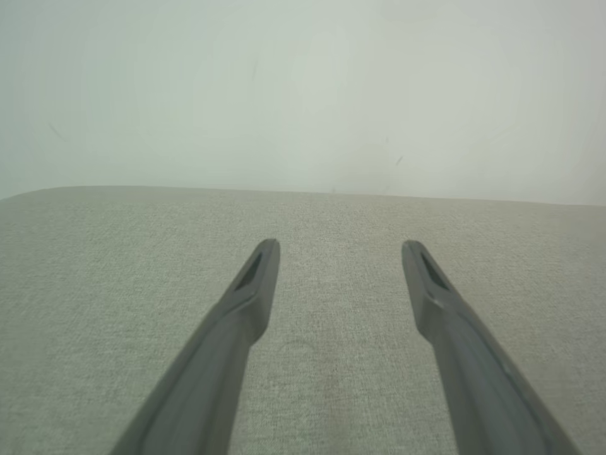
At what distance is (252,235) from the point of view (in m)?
0.298

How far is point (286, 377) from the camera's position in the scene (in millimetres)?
177

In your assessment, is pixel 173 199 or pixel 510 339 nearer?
pixel 510 339

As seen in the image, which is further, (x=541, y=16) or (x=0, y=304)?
(x=541, y=16)

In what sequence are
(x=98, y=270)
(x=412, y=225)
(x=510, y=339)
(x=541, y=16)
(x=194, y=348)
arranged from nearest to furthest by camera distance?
(x=194, y=348), (x=510, y=339), (x=98, y=270), (x=412, y=225), (x=541, y=16)

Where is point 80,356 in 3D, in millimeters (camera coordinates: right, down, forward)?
(-134, 78, 186)

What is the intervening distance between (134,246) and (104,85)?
0.352 m

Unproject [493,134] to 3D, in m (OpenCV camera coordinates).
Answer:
(0.368, -0.181, 0.559)

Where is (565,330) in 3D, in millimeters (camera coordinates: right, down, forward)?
(203, 79, 210)

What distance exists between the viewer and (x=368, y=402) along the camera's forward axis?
6.51 inches

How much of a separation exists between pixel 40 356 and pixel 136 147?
16.91 inches

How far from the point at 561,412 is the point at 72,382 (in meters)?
0.288

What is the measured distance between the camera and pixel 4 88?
482mm

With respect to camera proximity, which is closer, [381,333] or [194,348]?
[194,348]

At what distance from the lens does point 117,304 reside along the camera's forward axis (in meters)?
0.221

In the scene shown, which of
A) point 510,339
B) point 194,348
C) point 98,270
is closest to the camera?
point 194,348

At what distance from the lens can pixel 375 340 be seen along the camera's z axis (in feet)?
0.649

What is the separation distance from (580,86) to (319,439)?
0.737 m

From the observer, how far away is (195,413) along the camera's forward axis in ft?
0.187

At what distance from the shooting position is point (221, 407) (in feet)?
0.210

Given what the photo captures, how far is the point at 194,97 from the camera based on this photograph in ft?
1.658

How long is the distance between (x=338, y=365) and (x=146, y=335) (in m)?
0.125

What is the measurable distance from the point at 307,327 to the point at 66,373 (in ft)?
0.471
